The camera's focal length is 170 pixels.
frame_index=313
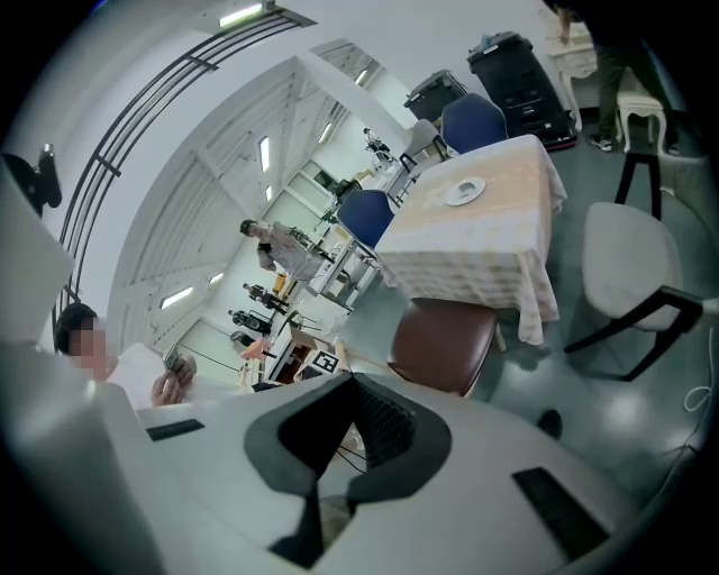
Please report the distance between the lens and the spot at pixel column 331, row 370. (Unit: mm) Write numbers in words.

three hundred forty-two millimetres

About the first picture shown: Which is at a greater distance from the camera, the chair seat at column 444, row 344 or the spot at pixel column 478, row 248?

the chair seat at column 444, row 344

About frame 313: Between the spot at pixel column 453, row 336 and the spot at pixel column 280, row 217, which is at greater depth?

the spot at pixel column 280, row 217

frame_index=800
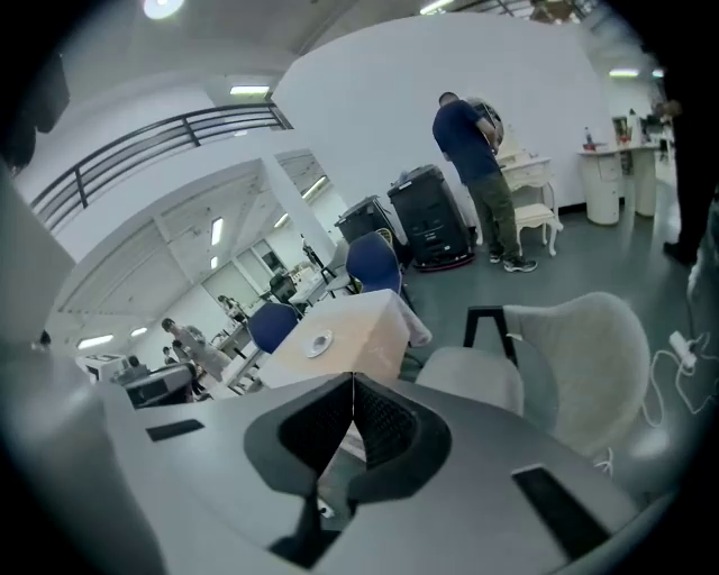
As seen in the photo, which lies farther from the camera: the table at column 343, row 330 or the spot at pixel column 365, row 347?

the table at column 343, row 330

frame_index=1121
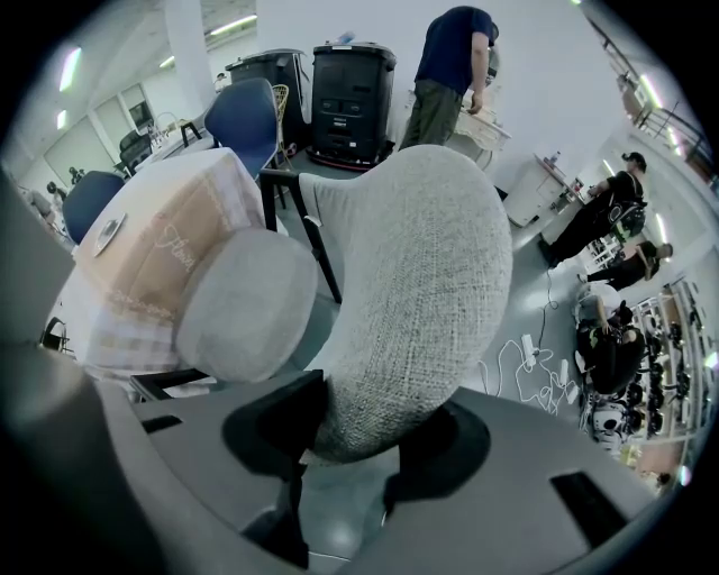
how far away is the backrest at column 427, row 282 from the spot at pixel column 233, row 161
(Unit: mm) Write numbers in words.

five hundred sixty-three millimetres

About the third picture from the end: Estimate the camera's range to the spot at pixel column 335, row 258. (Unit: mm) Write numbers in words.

one thousand seven hundred twenty millimetres

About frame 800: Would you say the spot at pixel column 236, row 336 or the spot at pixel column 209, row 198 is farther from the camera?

the spot at pixel column 236, row 336

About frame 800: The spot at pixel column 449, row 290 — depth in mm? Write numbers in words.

one thousand four hundred sixty-eight millimetres

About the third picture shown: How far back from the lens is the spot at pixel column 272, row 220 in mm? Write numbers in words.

four hundred sixteen millimetres

